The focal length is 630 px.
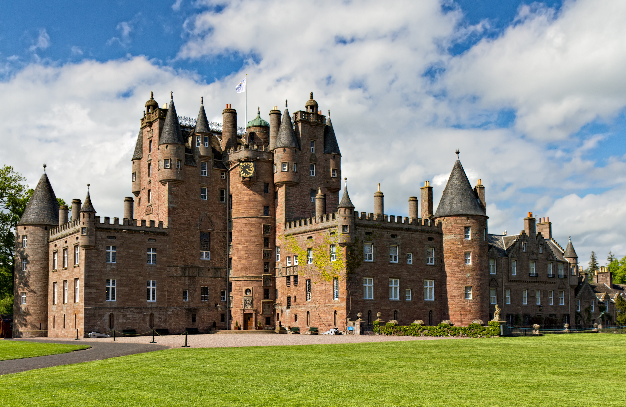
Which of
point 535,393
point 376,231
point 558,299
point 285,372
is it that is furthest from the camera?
point 558,299

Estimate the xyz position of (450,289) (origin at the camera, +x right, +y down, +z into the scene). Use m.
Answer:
(12.28, 7.67, 56.22)

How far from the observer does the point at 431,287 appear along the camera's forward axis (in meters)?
57.0

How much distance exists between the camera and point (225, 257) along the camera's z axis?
2422 inches

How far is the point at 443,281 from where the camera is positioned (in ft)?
187

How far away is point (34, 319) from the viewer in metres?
59.9

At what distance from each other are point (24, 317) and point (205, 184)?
21.3 meters

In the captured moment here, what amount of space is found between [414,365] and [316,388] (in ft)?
23.2

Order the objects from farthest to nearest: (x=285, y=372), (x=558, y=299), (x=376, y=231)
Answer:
(x=558, y=299) → (x=376, y=231) → (x=285, y=372)

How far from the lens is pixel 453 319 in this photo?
55812mm

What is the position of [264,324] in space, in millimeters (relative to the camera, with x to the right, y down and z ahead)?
(-4570, 11267, 59094)

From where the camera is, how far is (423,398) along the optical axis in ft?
52.6

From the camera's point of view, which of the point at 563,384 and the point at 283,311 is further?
the point at 283,311

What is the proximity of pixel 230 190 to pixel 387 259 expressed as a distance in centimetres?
1744

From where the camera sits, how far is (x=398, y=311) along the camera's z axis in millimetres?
54500

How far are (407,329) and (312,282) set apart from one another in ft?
37.7

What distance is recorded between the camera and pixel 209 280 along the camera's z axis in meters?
60.2

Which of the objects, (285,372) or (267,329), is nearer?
(285,372)

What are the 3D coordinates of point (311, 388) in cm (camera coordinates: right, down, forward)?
(-4, 517, 1772)

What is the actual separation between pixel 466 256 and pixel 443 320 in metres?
8.23

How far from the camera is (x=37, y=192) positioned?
62.3 metres

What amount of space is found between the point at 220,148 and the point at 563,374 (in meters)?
48.6

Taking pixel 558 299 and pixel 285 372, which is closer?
pixel 285 372
